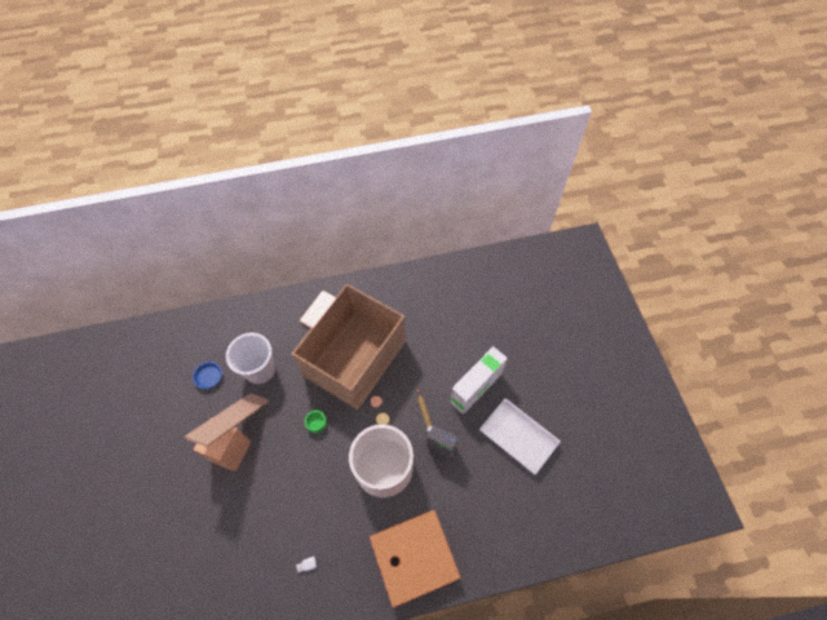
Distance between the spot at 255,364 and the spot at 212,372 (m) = 0.090
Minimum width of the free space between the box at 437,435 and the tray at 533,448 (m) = 0.055
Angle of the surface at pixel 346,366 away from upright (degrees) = 90
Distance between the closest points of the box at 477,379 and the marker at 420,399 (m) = 0.050
